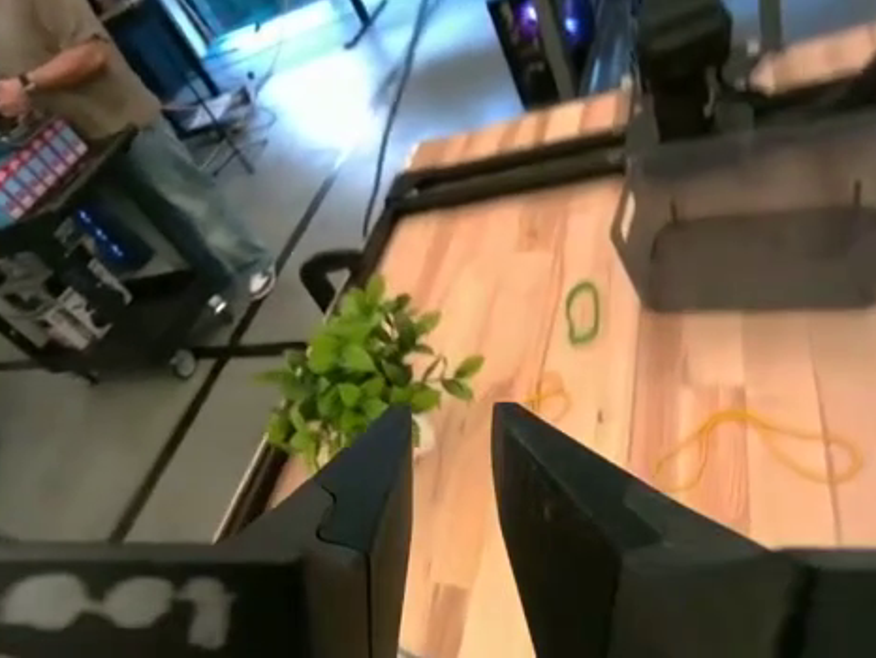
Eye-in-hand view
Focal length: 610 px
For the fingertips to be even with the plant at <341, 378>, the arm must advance 308 millimeters.
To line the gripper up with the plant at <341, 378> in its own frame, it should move 54 millimeters left and 132 millimeters down.
